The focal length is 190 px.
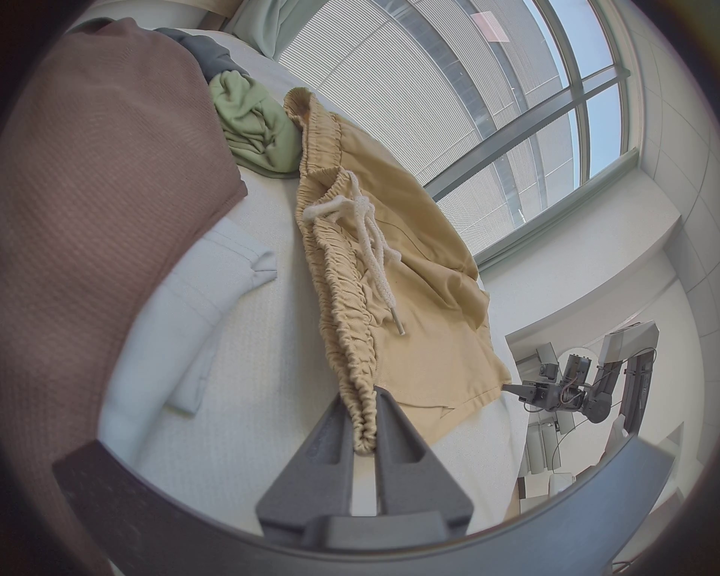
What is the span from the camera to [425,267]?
0.202m

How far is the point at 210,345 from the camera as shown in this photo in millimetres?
63

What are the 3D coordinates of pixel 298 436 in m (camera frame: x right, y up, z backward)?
(-0.027, -0.066, -0.071)

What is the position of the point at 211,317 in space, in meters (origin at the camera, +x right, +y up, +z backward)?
(-0.056, -0.011, -0.062)

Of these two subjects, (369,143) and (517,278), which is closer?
(369,143)

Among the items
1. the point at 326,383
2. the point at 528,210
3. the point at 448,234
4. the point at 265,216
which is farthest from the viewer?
the point at 528,210

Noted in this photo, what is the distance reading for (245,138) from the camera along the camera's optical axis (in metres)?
0.116

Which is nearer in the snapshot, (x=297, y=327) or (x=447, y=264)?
(x=297, y=327)

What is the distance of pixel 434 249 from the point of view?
21.9cm

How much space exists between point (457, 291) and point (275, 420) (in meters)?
0.256

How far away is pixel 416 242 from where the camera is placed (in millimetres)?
203

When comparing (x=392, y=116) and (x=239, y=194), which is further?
(x=392, y=116)

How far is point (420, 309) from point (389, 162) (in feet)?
0.502

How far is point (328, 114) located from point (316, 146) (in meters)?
0.049

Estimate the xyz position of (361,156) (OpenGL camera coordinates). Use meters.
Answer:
(0.001, 0.115, -0.149)

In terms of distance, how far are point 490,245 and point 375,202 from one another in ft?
7.077

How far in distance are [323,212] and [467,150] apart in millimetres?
1579

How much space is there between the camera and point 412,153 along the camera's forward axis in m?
1.110

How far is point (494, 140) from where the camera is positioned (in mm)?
979

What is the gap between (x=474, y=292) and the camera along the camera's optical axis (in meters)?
0.278

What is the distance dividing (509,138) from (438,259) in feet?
4.981

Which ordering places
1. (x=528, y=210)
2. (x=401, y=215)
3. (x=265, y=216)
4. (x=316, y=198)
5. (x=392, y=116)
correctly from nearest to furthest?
(x=265, y=216)
(x=316, y=198)
(x=401, y=215)
(x=392, y=116)
(x=528, y=210)

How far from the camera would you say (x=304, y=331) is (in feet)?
0.326
